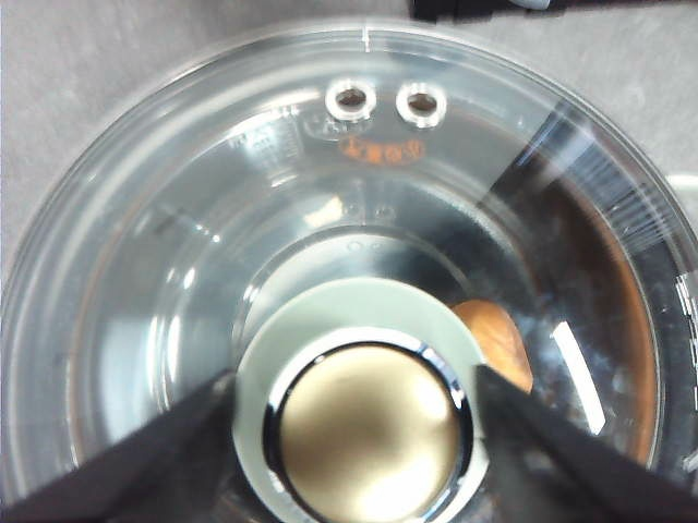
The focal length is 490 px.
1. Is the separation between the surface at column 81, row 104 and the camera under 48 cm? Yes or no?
yes
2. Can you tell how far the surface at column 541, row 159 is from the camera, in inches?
about 7.2 in
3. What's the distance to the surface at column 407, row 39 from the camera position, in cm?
about 16.9 cm
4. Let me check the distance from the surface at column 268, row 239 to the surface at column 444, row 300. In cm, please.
about 10.0 cm
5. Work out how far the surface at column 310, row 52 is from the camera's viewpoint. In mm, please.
about 171 mm
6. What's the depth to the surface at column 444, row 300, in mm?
about 271 mm
